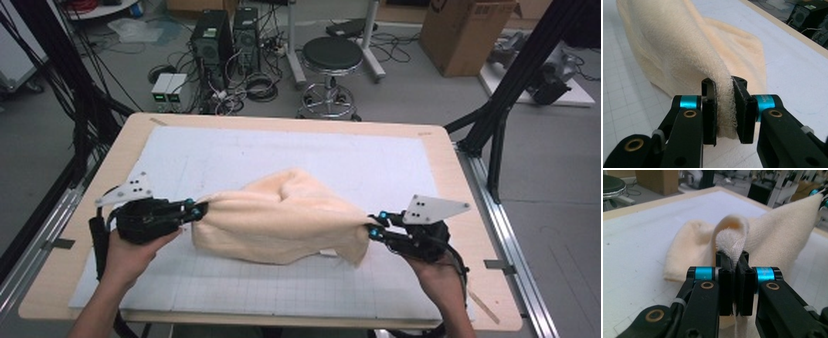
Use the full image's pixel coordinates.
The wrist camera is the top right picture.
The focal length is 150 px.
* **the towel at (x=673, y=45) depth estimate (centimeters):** 14
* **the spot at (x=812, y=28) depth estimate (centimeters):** 156
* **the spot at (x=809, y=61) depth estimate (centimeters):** 38
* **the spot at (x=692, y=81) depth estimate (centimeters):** 15
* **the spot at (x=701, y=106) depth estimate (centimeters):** 8
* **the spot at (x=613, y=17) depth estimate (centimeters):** 41
